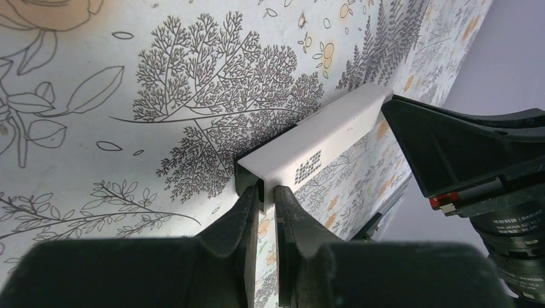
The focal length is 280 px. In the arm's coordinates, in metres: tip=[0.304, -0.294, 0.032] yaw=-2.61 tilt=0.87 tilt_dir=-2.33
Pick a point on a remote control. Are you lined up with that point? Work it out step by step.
Remote control: at (321, 138)
Spot straight below the gripper: (269, 191)
Error right in the picture ≈ 0.044 m
Error up in the picture ≈ 0.014 m
Picture right, in the arm's axes = (cos(yaw), sin(yaw)) = (cos(-2.61), sin(-2.61)) = (-0.862, -0.507)
Picture up, in the arm's axes = (-sin(yaw), cos(yaw)) = (0.507, -0.862)
Move = error right * picture right + error up * picture up = 0.044 * (-0.862, -0.507) + 0.014 * (0.507, -0.862) = (-0.031, -0.034) m
New position = tip + move = (0.304, -0.294) + (-0.031, -0.034) = (0.273, -0.328) m
Distance to move = sqrt((-0.031)^2 + (-0.034)^2) = 0.046 m
Lined up (within 0.02 m)? 0.046 >= 0.02, so no
